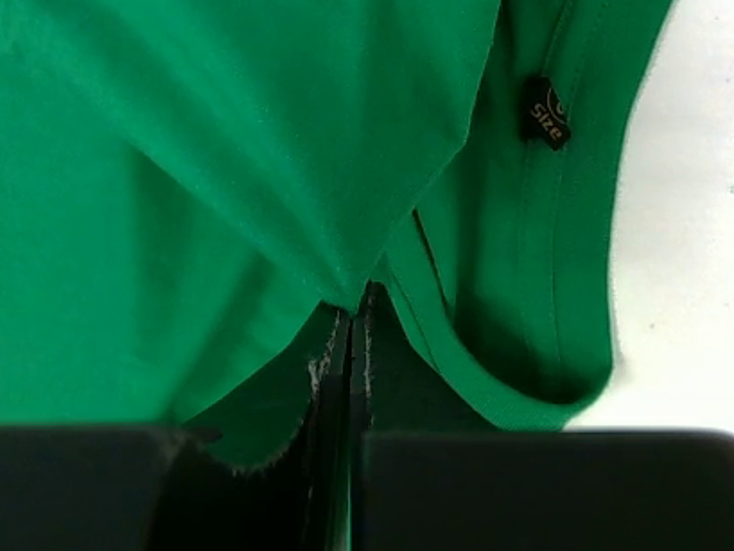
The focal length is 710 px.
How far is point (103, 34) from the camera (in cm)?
21.6
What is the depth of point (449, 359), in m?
0.219
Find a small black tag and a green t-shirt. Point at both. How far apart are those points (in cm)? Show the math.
Small black tag: pixel (542, 110), depth ~ 19.1 cm
Green t-shirt: pixel (166, 42), depth ~ 20.5 cm
Gap across the image ~ 10.8 cm
Depth gap = 20.5 - 19.1 = 1.4 cm
Straight-line distance = sqrt(gap across the image**2 + depth gap**2) = sqrt(10.8**2 + 1.4**2) = 10.9 cm
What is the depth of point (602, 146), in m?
0.193
